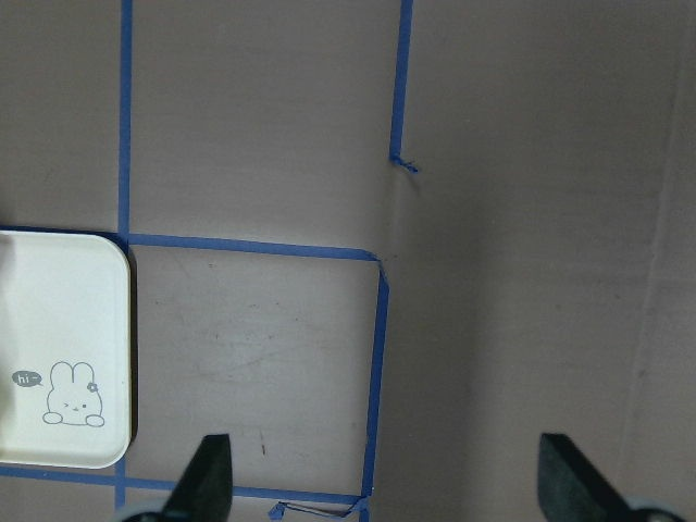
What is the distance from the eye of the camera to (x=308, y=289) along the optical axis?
0.463m

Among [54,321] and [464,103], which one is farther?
[54,321]

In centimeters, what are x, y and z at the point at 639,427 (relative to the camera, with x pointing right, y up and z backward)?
(27.2, -15.5, -47.4)

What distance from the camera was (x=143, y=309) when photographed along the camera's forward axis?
0.468m

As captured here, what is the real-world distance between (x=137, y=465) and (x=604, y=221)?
49.4 cm

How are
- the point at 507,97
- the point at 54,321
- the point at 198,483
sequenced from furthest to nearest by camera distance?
the point at 54,321 → the point at 507,97 → the point at 198,483

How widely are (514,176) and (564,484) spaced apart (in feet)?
1.166

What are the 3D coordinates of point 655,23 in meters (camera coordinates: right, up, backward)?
(0.259, 0.204, -0.427)

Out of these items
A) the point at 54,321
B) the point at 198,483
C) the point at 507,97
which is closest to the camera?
the point at 198,483

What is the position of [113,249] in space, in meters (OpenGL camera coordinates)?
(-0.215, 0.012, -0.458)

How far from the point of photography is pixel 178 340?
47.1 cm

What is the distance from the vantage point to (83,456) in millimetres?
488

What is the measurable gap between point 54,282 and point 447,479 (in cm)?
41.3

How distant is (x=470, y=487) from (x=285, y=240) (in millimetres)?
295

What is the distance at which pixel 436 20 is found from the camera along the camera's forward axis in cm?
43.0

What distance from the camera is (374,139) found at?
1.455 ft

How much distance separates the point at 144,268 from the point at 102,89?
161mm

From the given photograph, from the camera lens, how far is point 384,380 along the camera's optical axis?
47.2cm

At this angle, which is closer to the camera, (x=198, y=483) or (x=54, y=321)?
(x=198, y=483)

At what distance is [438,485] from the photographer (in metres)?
0.485

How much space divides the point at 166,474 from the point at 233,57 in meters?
0.395

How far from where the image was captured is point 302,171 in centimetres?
44.9
